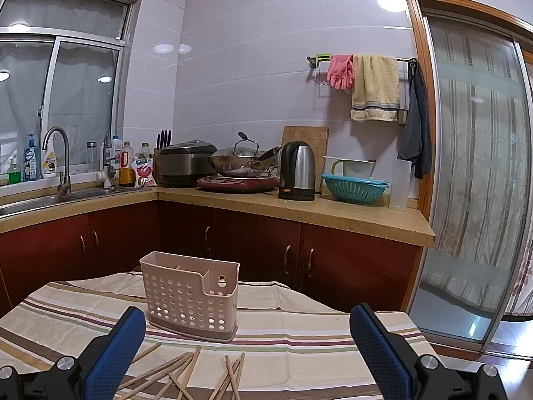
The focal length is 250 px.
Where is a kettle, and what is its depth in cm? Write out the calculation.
Location: (297, 157)
Edge pixels: (279, 170), (315, 171)
Size in the image = √((315 - 279)² + (171 - 170)²) = 36 px
Real size ≈ 14.1 cm
Distance = focal length × real size / size in the image = 250 × 14.1 / 36 = 97.9 cm
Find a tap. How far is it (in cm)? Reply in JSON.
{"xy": [65, 183], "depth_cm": 109.0}
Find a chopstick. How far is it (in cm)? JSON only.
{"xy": [186, 378], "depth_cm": 36.3}
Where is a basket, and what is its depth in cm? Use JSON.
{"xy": [191, 294], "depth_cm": 44.0}
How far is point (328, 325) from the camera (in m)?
0.518
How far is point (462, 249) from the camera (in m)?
1.086
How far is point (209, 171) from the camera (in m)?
1.314
